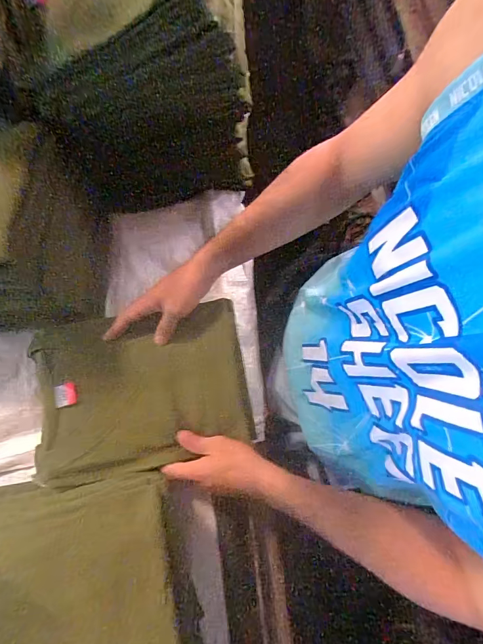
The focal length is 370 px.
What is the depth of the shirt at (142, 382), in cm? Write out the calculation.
Edges: (35, 450), (252, 414)
Actual size ≈ 32.5 cm
Size in pixels = √((252 − 35)² + (450 − 414)²) = 220 px
Depth = focal length × actual size / size in pixels = 370 × 32.5 / 220 = 54.7 cm
